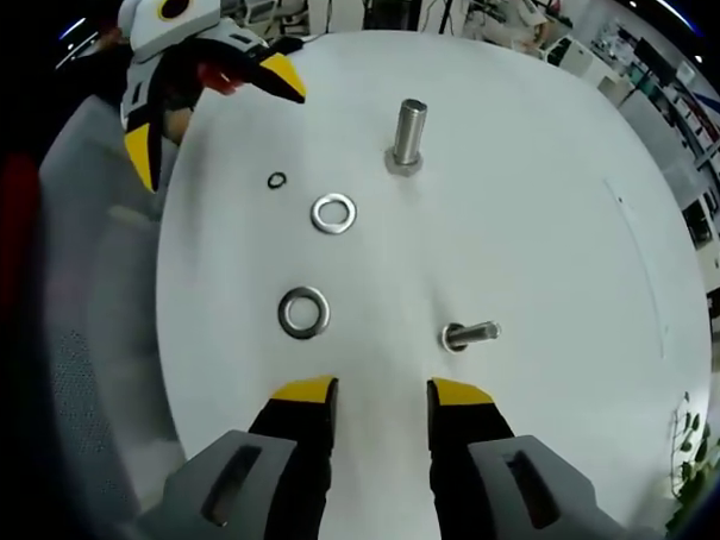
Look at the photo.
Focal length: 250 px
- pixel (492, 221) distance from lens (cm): 19.1
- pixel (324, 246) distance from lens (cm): 18.2
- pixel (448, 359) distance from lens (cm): 15.6
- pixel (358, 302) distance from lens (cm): 16.9
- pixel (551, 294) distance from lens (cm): 17.0
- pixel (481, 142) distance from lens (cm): 22.4
